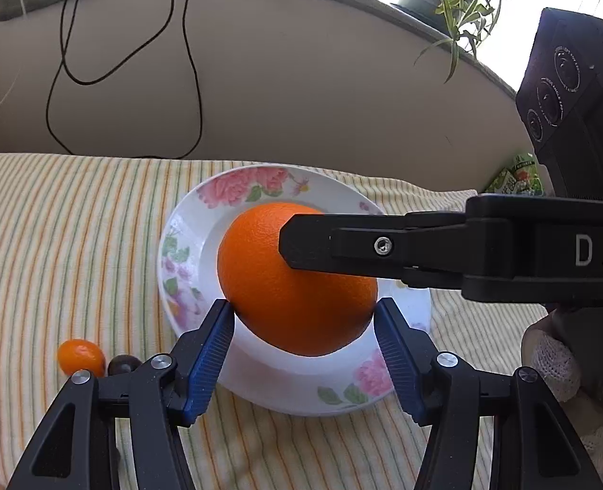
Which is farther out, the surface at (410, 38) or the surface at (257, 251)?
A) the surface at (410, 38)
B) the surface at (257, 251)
A
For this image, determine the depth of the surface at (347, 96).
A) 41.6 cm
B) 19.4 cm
A
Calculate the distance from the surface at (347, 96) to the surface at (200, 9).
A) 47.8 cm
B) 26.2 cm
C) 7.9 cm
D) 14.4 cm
B
